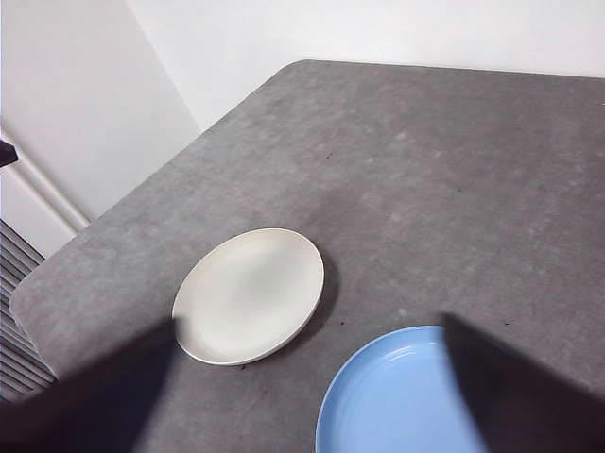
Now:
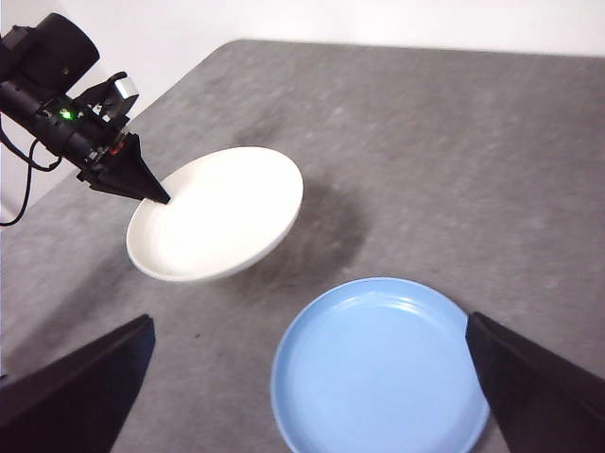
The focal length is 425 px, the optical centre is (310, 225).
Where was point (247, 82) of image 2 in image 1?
[308, 103]
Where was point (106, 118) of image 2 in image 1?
moved
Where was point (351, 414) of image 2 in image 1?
out of view
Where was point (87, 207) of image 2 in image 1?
[148, 223]
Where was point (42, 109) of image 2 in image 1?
moved
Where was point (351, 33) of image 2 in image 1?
[419, 54]
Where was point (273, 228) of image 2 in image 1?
moved
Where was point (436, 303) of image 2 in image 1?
hidden
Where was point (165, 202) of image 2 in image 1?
moved
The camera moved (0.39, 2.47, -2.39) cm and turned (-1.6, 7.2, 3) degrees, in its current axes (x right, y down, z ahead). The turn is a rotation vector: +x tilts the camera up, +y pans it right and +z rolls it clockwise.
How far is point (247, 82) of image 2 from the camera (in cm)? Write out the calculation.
In image 1: (308, 103)
Lens distortion: small
With the camera's turn undone = (308, 103) rotated by (1.6, -7.2, -3) degrees = (247, 90)
Shift in y = 90 - 82 = 8 px, too small to triangulate
Estimated depth ~ 84.7 cm
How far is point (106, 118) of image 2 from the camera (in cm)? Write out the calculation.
In image 1: it moved, so can't triangulate
Estimated depth ~ 43.0 cm
